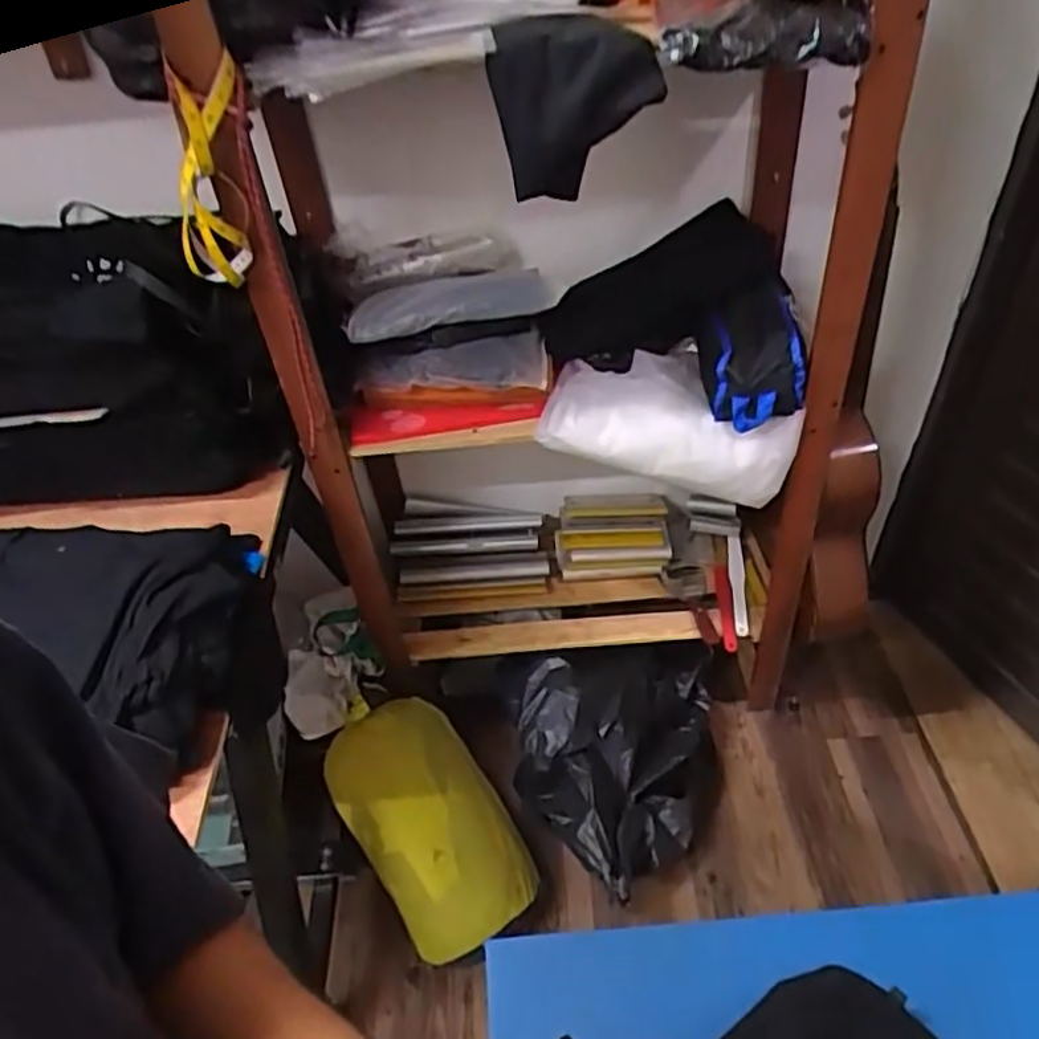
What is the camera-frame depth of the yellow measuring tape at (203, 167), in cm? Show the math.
Opposite edges: (223, 52), (244, 281)
Actual size parallel to the image plane ≈ 25.5 cm
Apparent size = √((244 − 223)² + (281 − 52)²) = 230 px
Focal length ≈ 780 px
Depth = focal length × actual size ÷ apparent size = 780 × 25.5 ÷ 230 = 86.5 cm
